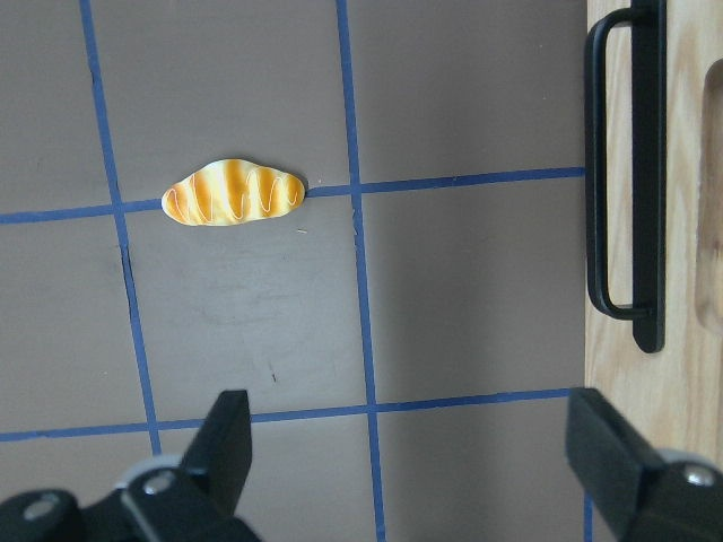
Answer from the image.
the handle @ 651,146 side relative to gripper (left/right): right
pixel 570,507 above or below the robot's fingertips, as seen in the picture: below
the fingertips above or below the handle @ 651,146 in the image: below
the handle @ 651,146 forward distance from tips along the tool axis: 20.7 centimeters
